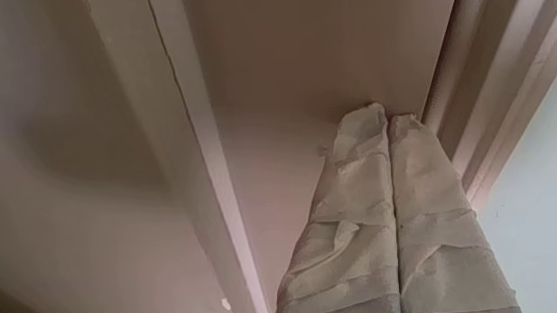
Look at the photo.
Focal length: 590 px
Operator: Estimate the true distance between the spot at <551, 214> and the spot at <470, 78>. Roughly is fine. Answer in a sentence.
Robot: distance from the spot at <551, 214> to the spot at <470, 78> is roughly 10 centimeters
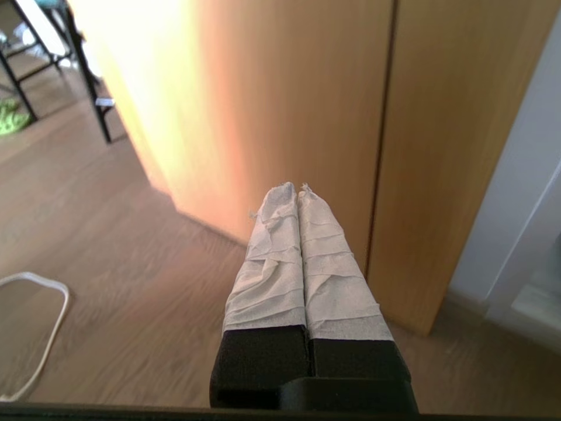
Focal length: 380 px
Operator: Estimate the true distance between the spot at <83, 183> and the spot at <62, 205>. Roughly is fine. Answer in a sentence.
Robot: distance from the spot at <83, 183> to the spot at <62, 205> is roughly 11 centimeters
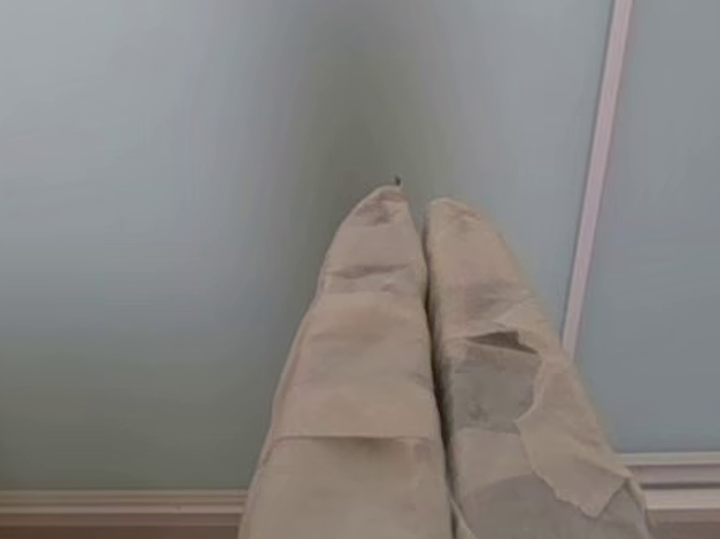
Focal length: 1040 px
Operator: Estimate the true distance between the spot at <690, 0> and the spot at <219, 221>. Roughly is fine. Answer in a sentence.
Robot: distance from the spot at <690, 0> to the spot at <219, 221> is roughly 35 centimeters
